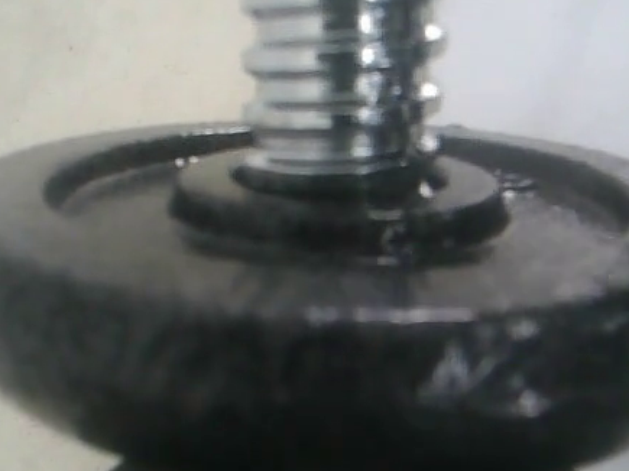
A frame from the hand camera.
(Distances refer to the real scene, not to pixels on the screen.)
Q1. Distance, point column 29, row 467 to point column 221, row 23?
A1. 217 mm

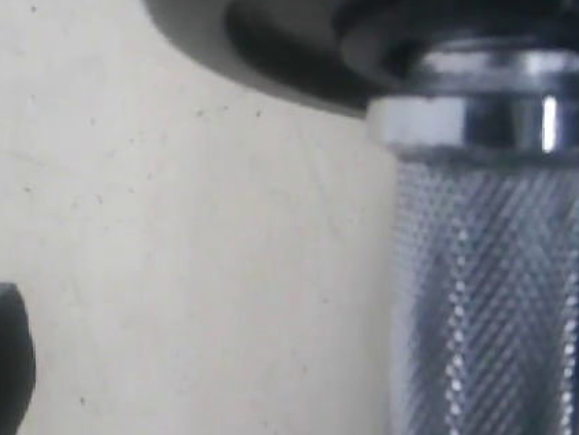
Q2. Distance, the knurled handle at column 491, row 354 to point column 276, row 335?
A2. 81 mm

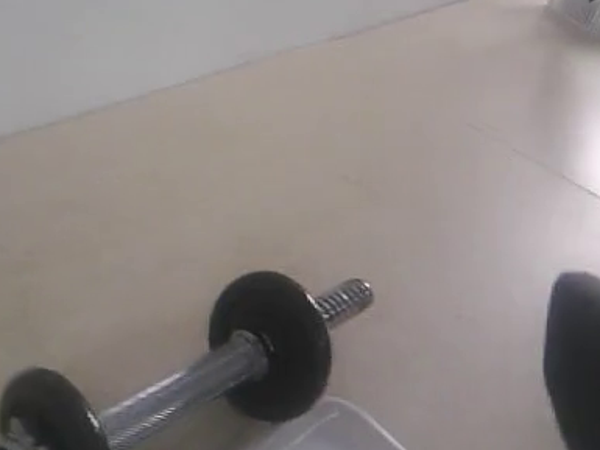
Q3. Distance, point column 356, row 170 to the bar at column 175, row 391?
A3. 371 mm

